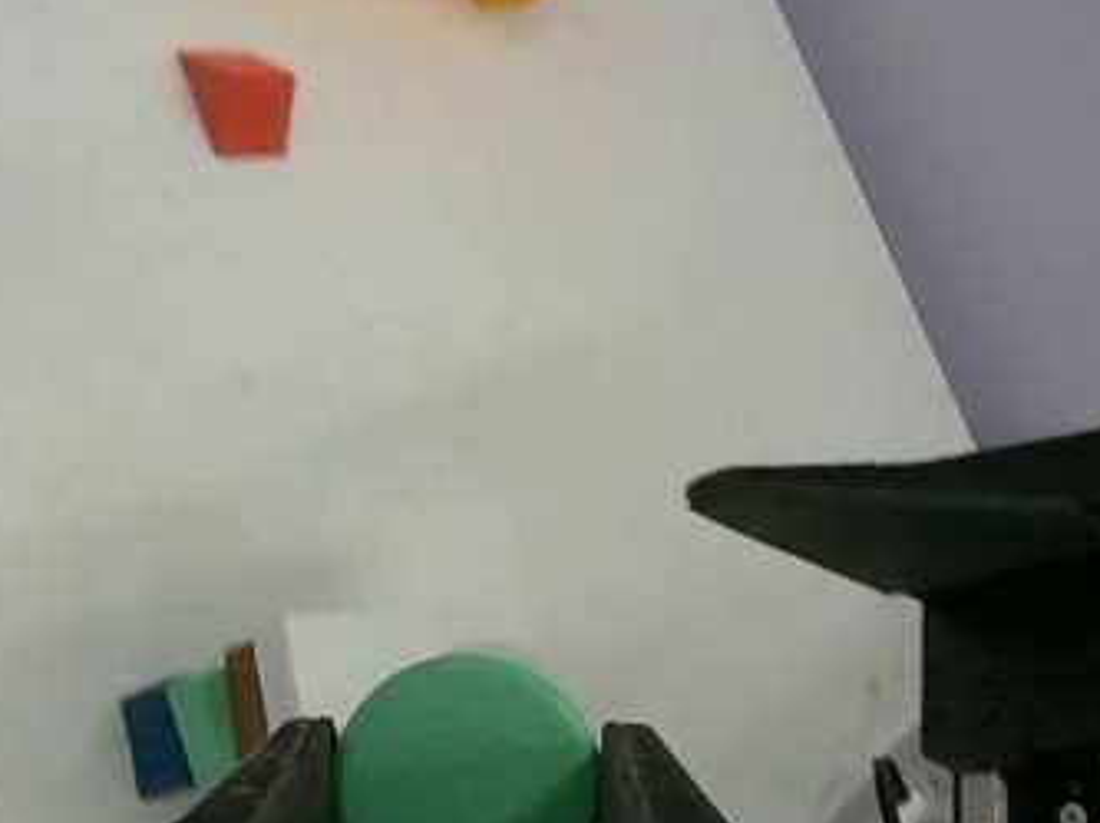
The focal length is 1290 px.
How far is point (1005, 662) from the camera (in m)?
0.29
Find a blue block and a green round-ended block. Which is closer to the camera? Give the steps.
Blue block: at (150, 718), depth ≈ 35.6 cm
Green round-ended block: at (464, 758), depth ≈ 13.4 cm
Compare the depths: 13.4 < 35.6
Closer: green round-ended block
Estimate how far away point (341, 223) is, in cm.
46.5
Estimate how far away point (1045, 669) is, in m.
0.28
